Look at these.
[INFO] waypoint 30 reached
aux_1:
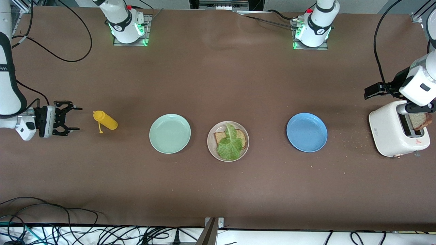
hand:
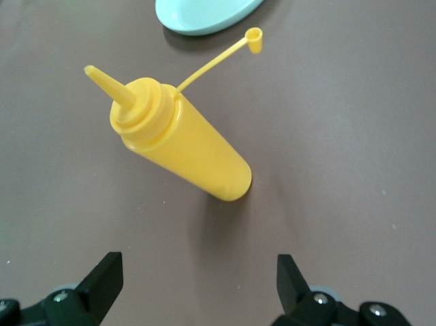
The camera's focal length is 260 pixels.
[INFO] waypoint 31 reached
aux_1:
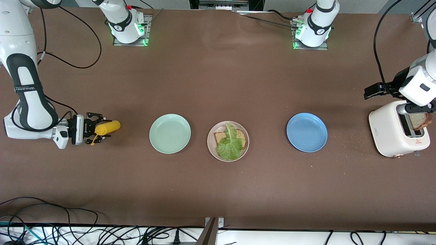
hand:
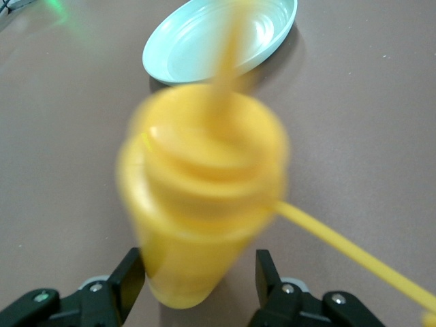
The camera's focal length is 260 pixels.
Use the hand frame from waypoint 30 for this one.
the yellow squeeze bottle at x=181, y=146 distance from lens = 15.9 cm
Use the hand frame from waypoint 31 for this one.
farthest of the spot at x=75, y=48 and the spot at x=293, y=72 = the spot at x=75, y=48
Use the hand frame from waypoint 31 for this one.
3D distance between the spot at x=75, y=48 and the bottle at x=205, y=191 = 52.3 cm
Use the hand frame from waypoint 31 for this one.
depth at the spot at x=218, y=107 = 17.0 cm
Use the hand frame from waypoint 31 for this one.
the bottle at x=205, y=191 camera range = 13.4 cm
